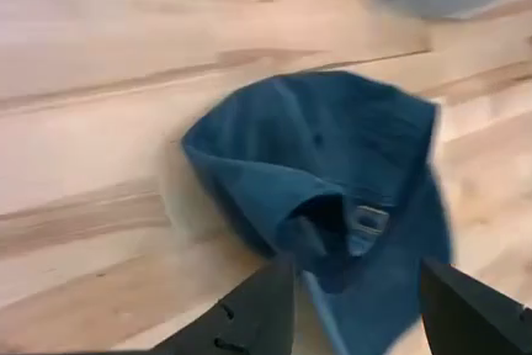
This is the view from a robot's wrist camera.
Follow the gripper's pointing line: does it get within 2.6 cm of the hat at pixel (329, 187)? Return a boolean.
True

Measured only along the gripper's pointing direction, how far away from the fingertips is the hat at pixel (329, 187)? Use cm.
11.3

